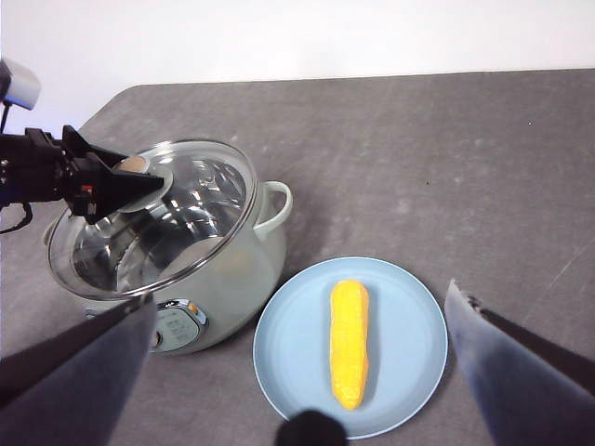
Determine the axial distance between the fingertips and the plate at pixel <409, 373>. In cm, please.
About 21.3 cm.
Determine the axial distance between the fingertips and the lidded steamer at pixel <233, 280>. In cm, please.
About 26.3 cm.
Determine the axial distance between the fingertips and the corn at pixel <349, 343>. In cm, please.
About 22.4 cm.
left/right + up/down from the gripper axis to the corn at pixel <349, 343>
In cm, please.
Right by 4.4 cm, down by 18.8 cm.
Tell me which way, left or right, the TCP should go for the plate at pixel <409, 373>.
Right.
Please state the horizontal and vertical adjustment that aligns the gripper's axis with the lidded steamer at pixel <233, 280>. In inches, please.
Left by 2.8 in, down by 5.5 in.
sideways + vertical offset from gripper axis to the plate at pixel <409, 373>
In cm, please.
Right by 10.3 cm, down by 21.4 cm.
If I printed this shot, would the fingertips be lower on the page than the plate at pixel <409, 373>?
No.
